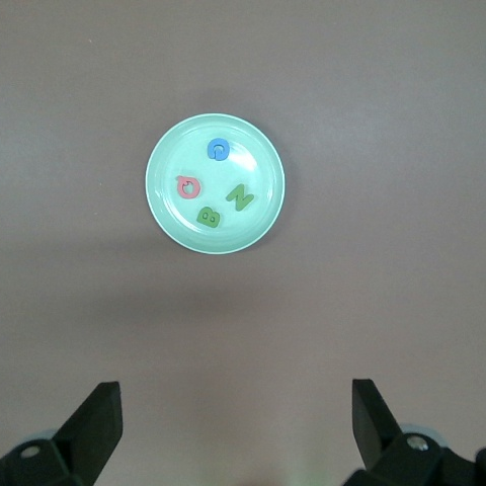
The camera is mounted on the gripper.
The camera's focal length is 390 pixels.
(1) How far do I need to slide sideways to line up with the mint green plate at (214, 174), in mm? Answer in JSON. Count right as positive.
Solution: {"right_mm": -56}
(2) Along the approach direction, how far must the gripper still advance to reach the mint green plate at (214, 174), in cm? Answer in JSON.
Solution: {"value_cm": 42.8}
